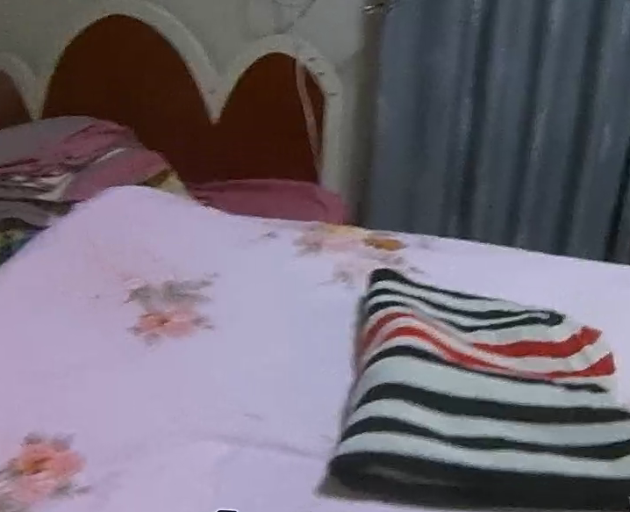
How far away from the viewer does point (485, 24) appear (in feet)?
5.561

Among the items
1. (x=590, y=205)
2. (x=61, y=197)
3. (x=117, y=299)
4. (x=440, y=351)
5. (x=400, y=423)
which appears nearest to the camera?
(x=400, y=423)

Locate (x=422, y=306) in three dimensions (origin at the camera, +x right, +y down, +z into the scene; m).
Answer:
(0.106, 0.050, 0.642)

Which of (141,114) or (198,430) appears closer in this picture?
(198,430)

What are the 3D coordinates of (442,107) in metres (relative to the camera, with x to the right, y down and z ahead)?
(0.342, -0.421, 1.788)

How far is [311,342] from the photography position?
27.05 inches

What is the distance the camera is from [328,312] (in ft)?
2.444

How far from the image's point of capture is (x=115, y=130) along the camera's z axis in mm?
1763

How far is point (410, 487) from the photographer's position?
491mm

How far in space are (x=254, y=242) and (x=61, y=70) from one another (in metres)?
1.479

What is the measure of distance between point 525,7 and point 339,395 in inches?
56.46

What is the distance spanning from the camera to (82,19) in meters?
1.944

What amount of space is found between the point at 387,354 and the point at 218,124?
152.4cm

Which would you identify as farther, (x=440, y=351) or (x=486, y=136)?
(x=486, y=136)

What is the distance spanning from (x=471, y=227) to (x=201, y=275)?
124.8 centimetres

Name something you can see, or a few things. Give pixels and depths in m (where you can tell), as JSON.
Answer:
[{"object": "folded striped garment", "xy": [489, 411]}, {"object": "bed sheet", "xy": [202, 385], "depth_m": 0.614}, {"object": "scalloped headboard", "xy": [158, 95], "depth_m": 1.969}]

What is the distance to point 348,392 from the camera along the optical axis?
606 mm

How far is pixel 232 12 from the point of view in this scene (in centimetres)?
188.0
